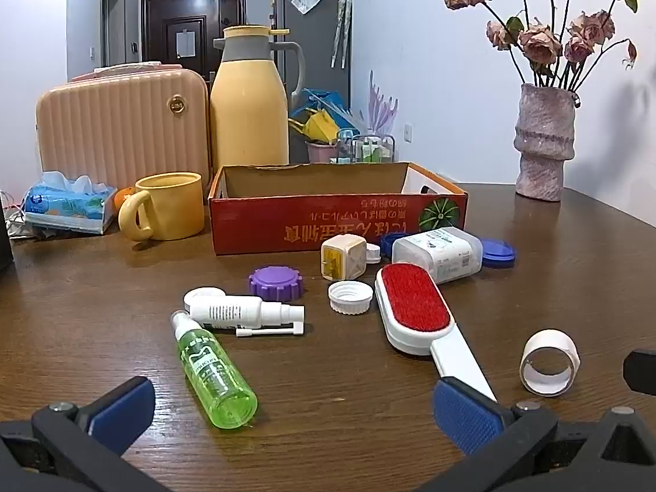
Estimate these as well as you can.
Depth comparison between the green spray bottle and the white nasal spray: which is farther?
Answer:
The white nasal spray.
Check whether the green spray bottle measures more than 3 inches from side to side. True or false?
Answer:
False.
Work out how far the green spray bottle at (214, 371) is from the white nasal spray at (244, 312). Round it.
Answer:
4 inches.
